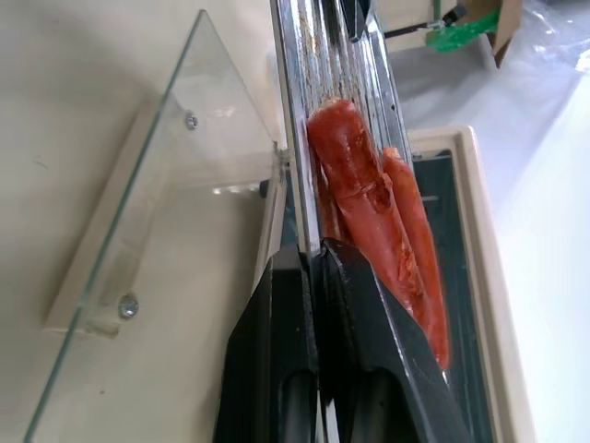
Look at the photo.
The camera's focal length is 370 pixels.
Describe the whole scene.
Red sausages rest on a ridged metal surface, with black gripper fingers reaching in from the bottom of the view. A clear panel with metal fasteners stands on the left, and a pale-rimmed container with a dark interior is on the right. Some green material and clear plastic are visible near the top right.
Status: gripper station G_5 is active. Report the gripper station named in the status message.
Station G_5
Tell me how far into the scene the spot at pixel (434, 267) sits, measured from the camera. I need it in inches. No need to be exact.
Roughly 6 in.
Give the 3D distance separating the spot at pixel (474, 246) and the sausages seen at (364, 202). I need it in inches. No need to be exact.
Roughly 7 in.
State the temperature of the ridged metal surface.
I can't tell the temperature of the metal surface from a photo.
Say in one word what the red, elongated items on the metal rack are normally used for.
Eating
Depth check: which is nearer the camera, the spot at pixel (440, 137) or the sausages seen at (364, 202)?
The sausages seen at (364, 202).
